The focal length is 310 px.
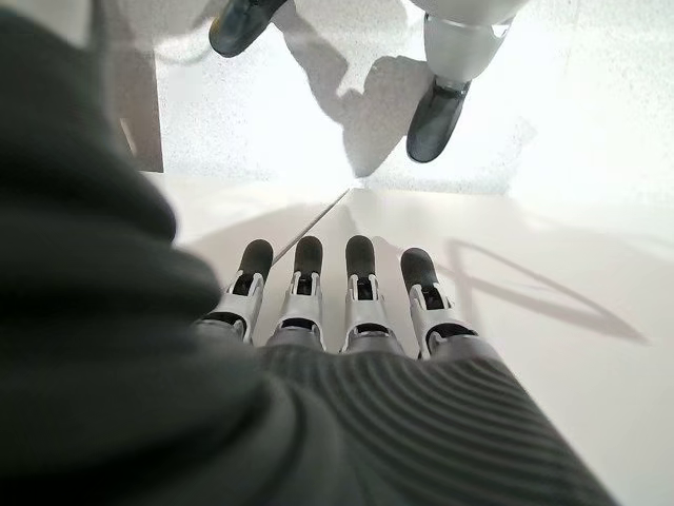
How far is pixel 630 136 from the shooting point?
0.444m

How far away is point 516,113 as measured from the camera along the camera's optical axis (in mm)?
471

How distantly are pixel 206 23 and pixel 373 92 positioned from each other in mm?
292

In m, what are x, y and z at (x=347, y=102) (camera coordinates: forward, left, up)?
(0.497, -0.061, 0.244)

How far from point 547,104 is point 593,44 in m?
0.093

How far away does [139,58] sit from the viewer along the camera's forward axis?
1.756 feet

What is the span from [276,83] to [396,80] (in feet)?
0.626

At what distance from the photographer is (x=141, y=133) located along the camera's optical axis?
1.883ft

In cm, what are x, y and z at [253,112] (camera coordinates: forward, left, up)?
(52.9, 9.5, 24.3)

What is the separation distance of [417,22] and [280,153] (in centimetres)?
27.7

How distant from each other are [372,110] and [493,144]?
200 millimetres

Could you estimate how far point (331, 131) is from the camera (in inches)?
20.32

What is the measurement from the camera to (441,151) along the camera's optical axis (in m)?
0.492

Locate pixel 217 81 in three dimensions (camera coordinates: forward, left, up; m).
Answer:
(0.523, 0.155, 0.292)

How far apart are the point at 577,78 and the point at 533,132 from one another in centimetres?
8.8

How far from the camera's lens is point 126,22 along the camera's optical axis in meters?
0.521

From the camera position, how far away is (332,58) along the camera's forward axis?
1.580ft

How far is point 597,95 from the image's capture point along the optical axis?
440 mm
